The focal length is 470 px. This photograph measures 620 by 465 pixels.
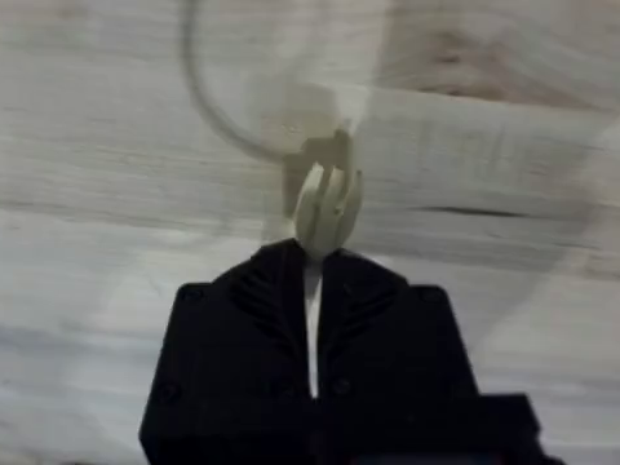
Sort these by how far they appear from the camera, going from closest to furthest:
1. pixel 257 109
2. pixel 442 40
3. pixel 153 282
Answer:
pixel 442 40, pixel 257 109, pixel 153 282

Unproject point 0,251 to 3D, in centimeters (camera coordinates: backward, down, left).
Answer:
(-28.0, 1.1, 18.4)

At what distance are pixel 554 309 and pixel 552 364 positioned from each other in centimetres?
4.7

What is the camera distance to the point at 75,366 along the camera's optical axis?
12.99 inches

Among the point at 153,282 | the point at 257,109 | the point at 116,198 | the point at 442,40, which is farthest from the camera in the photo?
the point at 153,282

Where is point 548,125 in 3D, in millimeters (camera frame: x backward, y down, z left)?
(-220, -50, -111)

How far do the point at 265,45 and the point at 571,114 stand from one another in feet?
0.468

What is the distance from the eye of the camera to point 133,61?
0.704 feet

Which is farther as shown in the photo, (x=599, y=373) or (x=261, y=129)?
(x=599, y=373)

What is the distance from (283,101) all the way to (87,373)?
244mm

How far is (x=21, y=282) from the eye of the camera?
0.291 meters

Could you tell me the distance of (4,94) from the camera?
22.7 cm

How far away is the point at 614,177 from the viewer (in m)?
0.232

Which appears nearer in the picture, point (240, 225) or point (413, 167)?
point (413, 167)

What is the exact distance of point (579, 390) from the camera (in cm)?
31.2

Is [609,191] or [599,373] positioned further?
[599,373]

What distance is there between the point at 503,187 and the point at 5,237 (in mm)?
277

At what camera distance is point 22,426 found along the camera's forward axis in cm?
37.0

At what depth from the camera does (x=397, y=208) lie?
0.814ft

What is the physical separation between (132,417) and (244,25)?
0.295 m

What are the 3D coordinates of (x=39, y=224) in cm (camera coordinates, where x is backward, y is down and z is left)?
(-26.7, -0.5, 15.3)

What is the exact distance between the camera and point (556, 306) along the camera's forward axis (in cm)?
27.7
